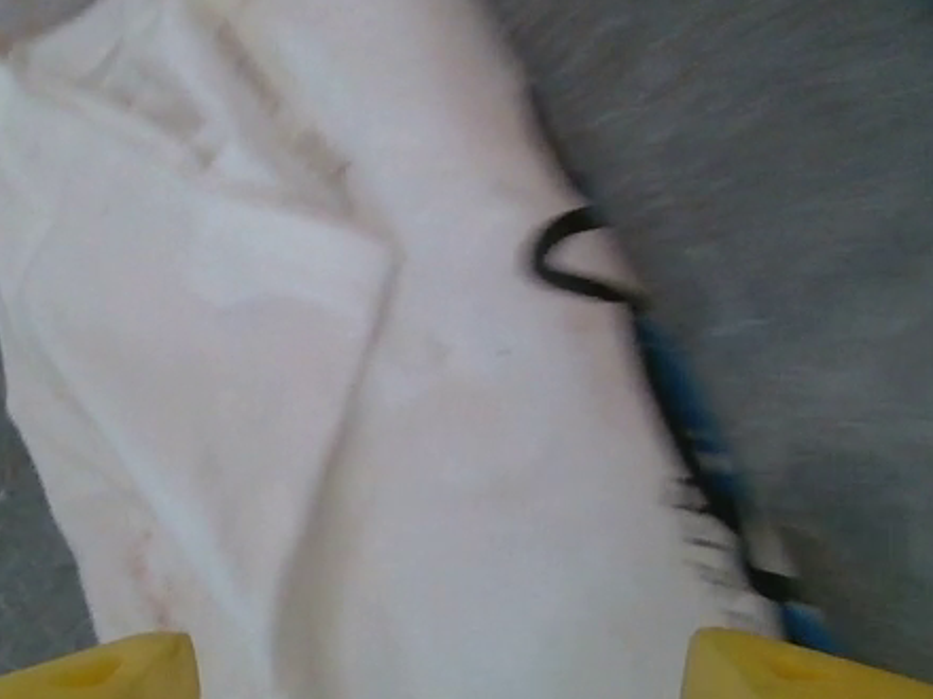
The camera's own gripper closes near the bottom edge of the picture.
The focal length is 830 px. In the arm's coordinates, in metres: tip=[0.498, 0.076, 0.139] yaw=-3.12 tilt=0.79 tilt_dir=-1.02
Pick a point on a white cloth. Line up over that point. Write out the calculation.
White cloth: at (350, 454)
Going straight down, the gripper lands at: (659, 597)
Gap right in the picture ≈ -0.083 m
Gap up in the picture ≈ 0.037 m
Picture right, in the arm's axes = (cos(yaw), sin(yaw)) = (cos(-3.12), sin(-3.12)) = (-1.000, -0.022)
Picture up, in the arm's axes = (-sin(yaw), cos(yaw)) = (0.022, -1.000)
Move = gap right · picture right + gap up · picture up = -0.083 · (-1.000, -0.022) + 0.037 · (0.022, -1.000) = (0.084, -0.035) m
Goal = tip + move = (0.498, 0.076) + (0.084, -0.035) = (0.582, 0.041) m
Length of the move = √(0.084² + (-0.035)²) = 0.091 m
Lined up before the move (within 0.02 m)? 0.091 ≥ 0.02, so no
